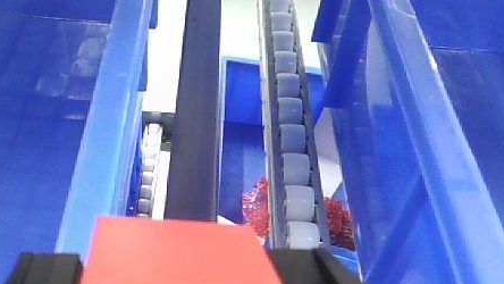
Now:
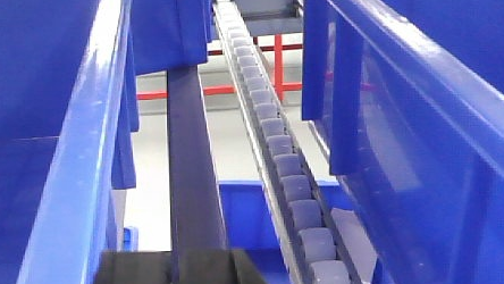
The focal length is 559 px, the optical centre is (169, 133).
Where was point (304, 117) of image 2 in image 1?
[314, 38]
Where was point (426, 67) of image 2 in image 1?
[408, 78]
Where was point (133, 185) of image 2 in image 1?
[143, 91]
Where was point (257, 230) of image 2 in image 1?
[254, 104]
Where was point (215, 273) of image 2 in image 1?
on the gripper
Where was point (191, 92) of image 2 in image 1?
out of view
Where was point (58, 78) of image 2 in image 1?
out of view
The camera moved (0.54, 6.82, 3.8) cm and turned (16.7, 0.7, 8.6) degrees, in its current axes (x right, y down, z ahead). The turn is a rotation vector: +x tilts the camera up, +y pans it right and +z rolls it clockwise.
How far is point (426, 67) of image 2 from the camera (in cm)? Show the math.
Match in image 1: (408, 78)
Lens distortion: small
Without the rotation = (408, 78) rotated by (-16.7, -0.7, -8.6) degrees = (402, 207)
Shift in y = 207 − 67 = 140 px
Pixels from centre = 207 − 133 = 74 px
Depth = (focal length × move down − pixels from centre × move ahead) / shift = (559 × 6.82 − 74 × 3.8) / 140 = (3812.38 − 281.2) / 140 = 3531.18 / 140 = 25.2 cm
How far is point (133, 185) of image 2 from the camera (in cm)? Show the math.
Match in image 1: (143, 91)
Lens distortion: small
Without the rotation = (143, 91) rotated by (-16.7, -0.7, -8.6) degrees = (142, 260)
Shift in y = 260 − 185 = 75 px
Pixels from centre = 260 − 133 = 127 px
Depth = (focal length × move down − pixels from centre × move ahead) / shift = (559 × 6.82 − 127 × 3.8) / 75 = (3812.38 − 482.6) / 75 = 3329.78 / 75 = 44.4 cm
